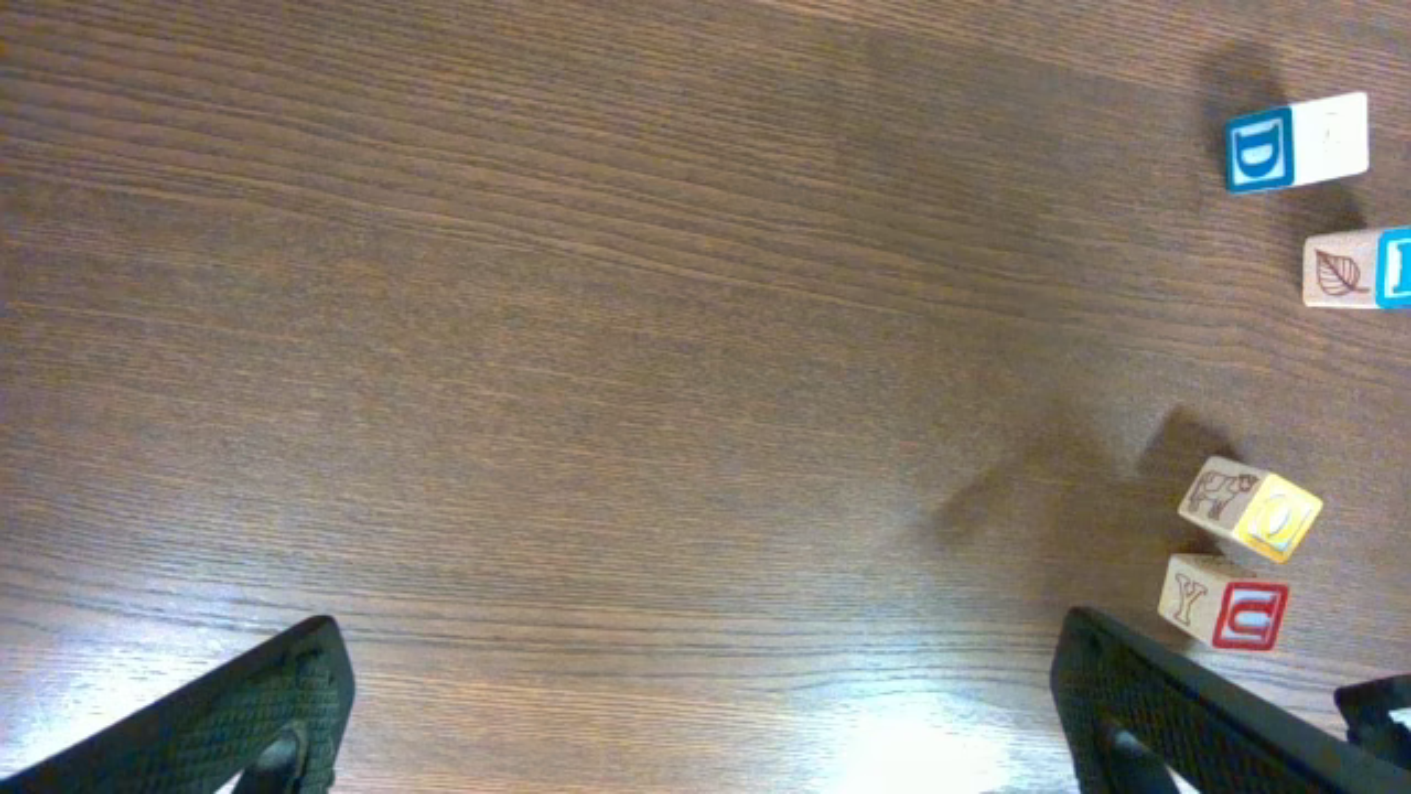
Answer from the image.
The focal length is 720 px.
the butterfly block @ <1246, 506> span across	3cm
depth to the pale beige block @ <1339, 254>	29cm
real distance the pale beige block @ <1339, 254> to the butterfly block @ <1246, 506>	11cm
